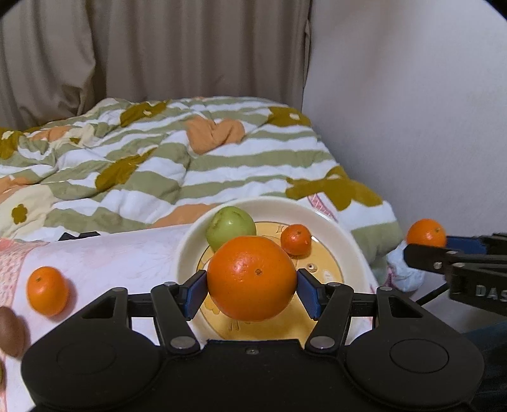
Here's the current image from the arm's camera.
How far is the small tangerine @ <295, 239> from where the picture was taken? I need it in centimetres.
Approximately 25.6 cm.
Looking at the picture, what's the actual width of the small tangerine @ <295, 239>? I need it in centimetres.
Approximately 3.5 cm.
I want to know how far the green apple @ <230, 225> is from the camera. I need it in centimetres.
Approximately 23.7 cm.
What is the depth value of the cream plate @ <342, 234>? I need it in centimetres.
Approximately 26.4 cm.
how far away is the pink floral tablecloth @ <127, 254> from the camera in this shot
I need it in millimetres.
Approximately 257 mm.
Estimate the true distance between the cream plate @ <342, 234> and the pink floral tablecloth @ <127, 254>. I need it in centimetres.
Approximately 25.8 cm.
